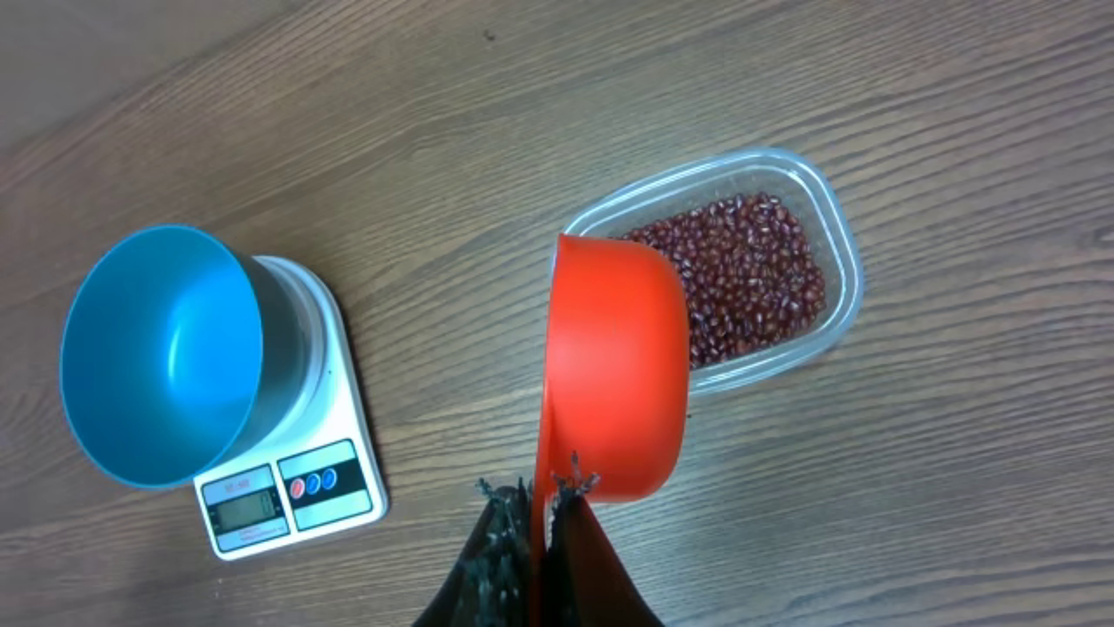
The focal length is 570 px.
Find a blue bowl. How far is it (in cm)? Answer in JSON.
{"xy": [183, 338], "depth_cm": 42.5}
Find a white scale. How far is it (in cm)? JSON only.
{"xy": [296, 490], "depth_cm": 41.5}
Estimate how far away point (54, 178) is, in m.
0.545
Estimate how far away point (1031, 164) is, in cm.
32.9
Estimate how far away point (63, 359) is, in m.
0.374
